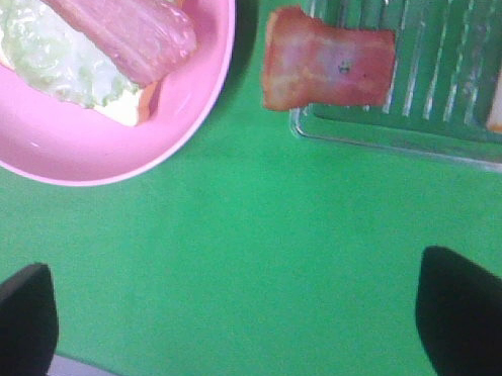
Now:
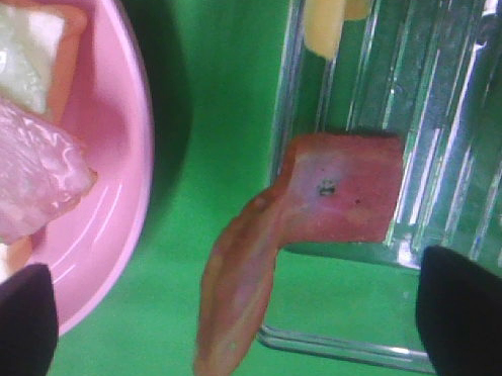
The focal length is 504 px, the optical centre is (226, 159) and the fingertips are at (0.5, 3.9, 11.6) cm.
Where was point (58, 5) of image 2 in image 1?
out of view
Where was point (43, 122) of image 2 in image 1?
[171, 6]
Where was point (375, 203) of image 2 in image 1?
[377, 76]
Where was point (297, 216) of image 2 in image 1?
[324, 84]
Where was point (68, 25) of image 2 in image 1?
out of view
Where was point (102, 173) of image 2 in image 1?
[198, 62]
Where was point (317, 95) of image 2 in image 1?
[338, 3]
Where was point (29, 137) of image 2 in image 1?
[163, 16]
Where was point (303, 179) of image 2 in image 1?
[328, 59]
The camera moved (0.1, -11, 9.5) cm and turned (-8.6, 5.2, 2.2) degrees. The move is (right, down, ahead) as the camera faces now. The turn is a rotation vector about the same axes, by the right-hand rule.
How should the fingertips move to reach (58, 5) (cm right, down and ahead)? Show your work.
Same point in image 1: out of view, so can't triangulate
Estimated depth ≈ 16.7 cm
Right of the camera = (x - centre x) * depth / focal length = (58 - 226) * 16.7 / 504 = -5.6 cm
Down from the camera = (y - centre y) * depth / focal length = (5 - 159) * 16.7 / 504 = -5.1 cm
From the fingertips = (right, down, depth) - fingertips = (-5.6, -5.1, 16.7) - (0.5, 3.9, 11.6) = (-6.1, -9.0, 5.1) cm
Between the fingers? no
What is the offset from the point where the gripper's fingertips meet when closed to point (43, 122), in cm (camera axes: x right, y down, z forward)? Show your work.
Same point in image 1: (171, 6)
Lens distortion: small
Corrected for the turn = (171, 6) rotated by (8.6, -5.2, -2.2) degrees = (111, -81)
Disparity in y = -81 - 122 = -203 px
Pixels from centre = -81 - 159 = -240 px
Depth = (focal length * move down - pixels from centre * move ahead) / disparity = (504 * (-11) - (-240) * 9.5) / (-203) = (-5544 - (-2280)) / (-203) = -3264 / (-203) = 16.1 cm
Right of the camera = (x - centre x) * depth / focal length = (43 - 226) * 16.1 / 504 = -5.8 cm
Down from the camera = (y - centre y) * depth / focal length = (122 - 159) * 16.1 / 504 = -1.2 cm
From the fingertips = (right, down, depth) - fingertips = (-5.8, -1.2, 16.1) - (0.5, 3.9, 11.6) = (-6.3, -5.1, 4.5) cm
Between the fingers? no
